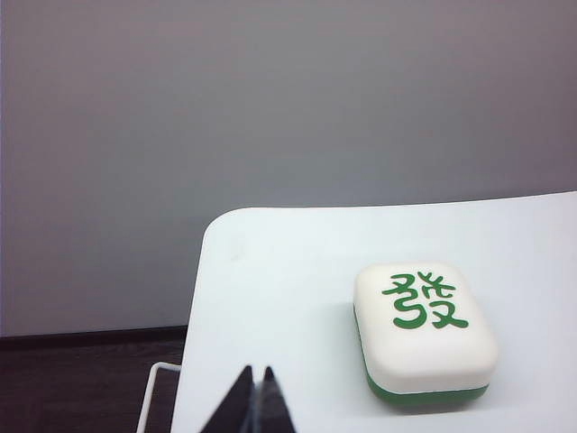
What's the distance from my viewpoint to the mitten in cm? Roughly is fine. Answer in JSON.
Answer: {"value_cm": null}
